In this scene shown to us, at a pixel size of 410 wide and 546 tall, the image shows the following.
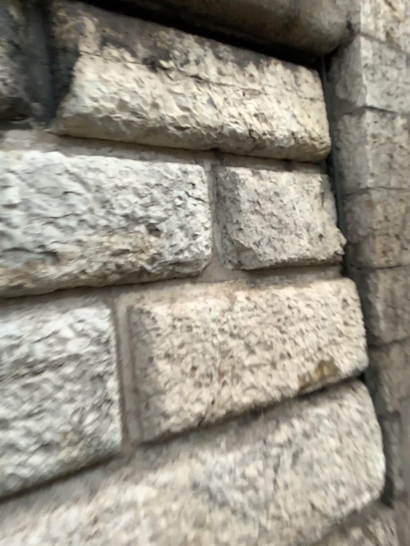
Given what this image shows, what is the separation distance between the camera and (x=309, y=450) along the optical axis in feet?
4.94

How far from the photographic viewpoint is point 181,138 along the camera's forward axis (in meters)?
1.42

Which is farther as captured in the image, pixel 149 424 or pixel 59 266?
pixel 149 424

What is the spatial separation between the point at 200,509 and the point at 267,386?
0.40m

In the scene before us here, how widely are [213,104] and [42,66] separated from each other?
1.72 ft

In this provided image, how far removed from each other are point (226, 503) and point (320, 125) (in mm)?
1399

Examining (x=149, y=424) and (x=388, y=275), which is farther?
(x=388, y=275)

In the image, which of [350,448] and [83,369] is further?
[350,448]

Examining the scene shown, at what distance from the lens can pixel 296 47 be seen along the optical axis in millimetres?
1780

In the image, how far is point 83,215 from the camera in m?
1.16

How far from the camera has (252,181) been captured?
1514mm

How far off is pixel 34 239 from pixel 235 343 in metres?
0.65

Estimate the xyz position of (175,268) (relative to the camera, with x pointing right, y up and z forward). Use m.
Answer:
(-0.09, -0.01, 1.35)

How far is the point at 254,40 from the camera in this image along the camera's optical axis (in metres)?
1.70

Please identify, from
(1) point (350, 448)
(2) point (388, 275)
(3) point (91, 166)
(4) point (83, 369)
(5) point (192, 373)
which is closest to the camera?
(4) point (83, 369)

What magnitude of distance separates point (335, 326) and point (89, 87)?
1.15m

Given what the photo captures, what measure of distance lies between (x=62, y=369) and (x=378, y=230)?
1.29 meters

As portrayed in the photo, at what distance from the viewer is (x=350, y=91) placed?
1.83 meters

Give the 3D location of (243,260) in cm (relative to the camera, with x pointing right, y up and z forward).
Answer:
(13, 2, 152)

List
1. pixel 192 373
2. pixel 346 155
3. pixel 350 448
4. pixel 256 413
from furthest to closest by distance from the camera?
pixel 346 155, pixel 350 448, pixel 256 413, pixel 192 373

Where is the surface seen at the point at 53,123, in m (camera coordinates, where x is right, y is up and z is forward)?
(-0.41, 0.39, 1.23)

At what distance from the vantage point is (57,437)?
3.38 feet

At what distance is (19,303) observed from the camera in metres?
1.11
